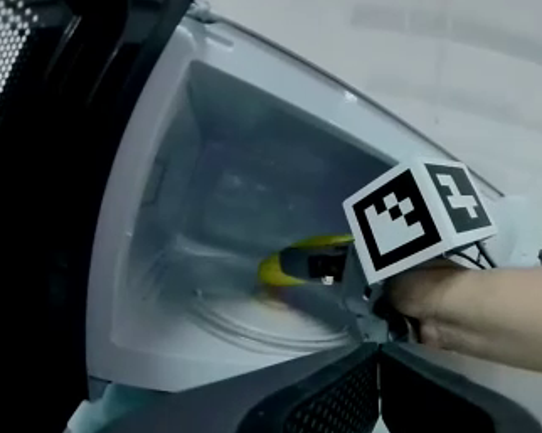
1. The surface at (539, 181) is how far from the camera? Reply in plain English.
Looks like 3125 mm.
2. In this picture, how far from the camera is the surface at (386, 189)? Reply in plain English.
The surface at (386, 189) sits about 141 mm away.
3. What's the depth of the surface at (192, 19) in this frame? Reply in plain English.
The surface at (192, 19) sits about 128 mm away.
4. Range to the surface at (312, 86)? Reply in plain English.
Depth: 148 mm.
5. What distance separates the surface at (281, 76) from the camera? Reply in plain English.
That's 145 mm.
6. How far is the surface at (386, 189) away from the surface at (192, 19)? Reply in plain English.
Approximately 149 mm.
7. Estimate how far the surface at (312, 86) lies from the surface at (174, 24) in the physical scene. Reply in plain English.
They're about 83 mm apart.
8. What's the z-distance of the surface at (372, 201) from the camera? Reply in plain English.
Estimated at 149 mm.
